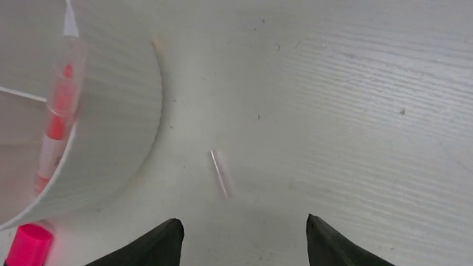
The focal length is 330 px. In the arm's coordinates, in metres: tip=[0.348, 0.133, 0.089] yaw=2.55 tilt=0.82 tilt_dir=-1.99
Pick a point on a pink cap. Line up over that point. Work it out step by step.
Pink cap: at (31, 244)
Going straight down, the gripper lands at: (265, 205)
Gap right in the image ≈ -0.171 m
Gap up in the image ≈ -0.029 m
Image right, in the arm's axes = (cos(yaw), sin(yaw)) = (cos(2.55), sin(2.55)) = (-0.830, 0.558)
Image up, in the arm's axes = (-sin(yaw), cos(yaw)) = (-0.558, -0.830)
Move = gap right × image right + gap up × image up = -0.171 × (-0.830, 0.558) + (-0.029) × (-0.558, -0.830) = (0.158, -0.071) m
Goal = tip + move = (0.348, 0.133) + (0.158, -0.071) = (0.506, 0.062) m
Distance to move = √(0.158² + (-0.071)²) = 0.173 m
Lined up already (within 0.02 m)? 0.173 ≥ 0.02, so no
